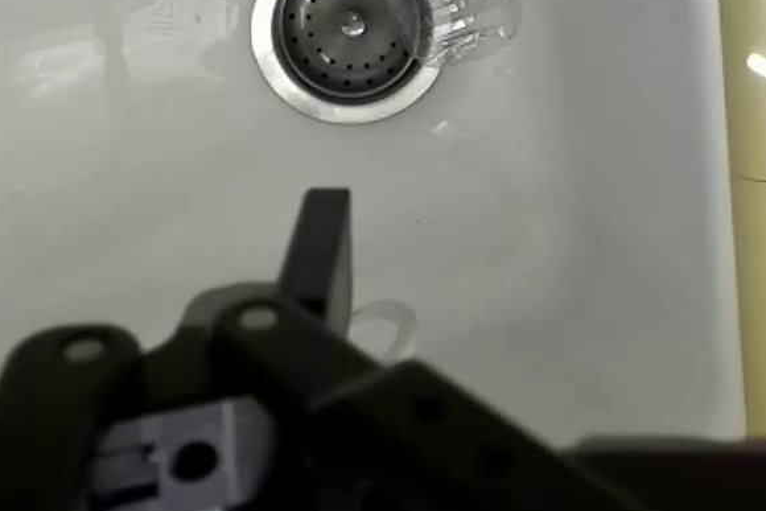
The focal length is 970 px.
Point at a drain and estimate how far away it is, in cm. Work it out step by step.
Position in the image: (342, 68)
Opposite edges: (254, 49), (424, 8)
Size in the image = √((424 - 254)² + (49 - 8)²) = 175 px
True size ≈ 8.8 cm
Distance from the camera = focal length · true size / size in the image = 970 · 8.8 / 175 = 48.8 cm
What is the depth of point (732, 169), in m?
0.477
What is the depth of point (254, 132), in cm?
51.7
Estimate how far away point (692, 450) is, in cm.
9.6
